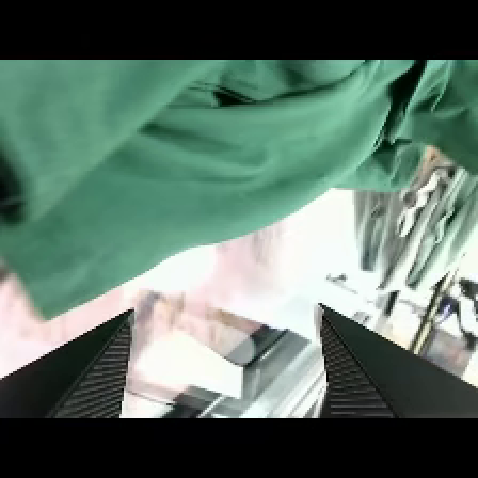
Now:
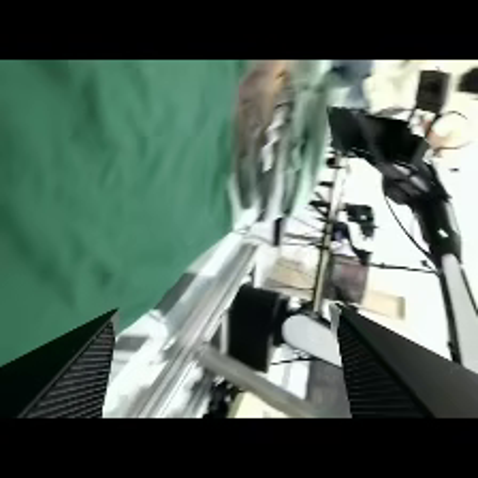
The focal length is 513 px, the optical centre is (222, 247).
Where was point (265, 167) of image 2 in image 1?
[402, 232]
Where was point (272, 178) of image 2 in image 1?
[406, 244]
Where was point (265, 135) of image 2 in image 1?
[410, 198]
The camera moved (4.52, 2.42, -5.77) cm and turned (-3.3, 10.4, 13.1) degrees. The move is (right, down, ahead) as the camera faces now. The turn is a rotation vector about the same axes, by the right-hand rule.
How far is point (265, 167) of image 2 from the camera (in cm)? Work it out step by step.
In image 1: (402, 232)
Lens distortion: small
With the camera's turn undone = (402, 232) rotated by (3.3, -10.4, -13.1) degrees = (293, 175)
Parallax in x = 293 − 265 = 28 px
Pixels from centre = 293 − 222 = 71 px
Depth = (focal length × move right − pixels from centre × move ahead) ÷ parallax = (513 × 4.52 − 71 × (-5.77)) ÷ 28 = (2318.76 − (-409.67)) ÷ 28 = 2728.43 ÷ 28 = 97.4 cm
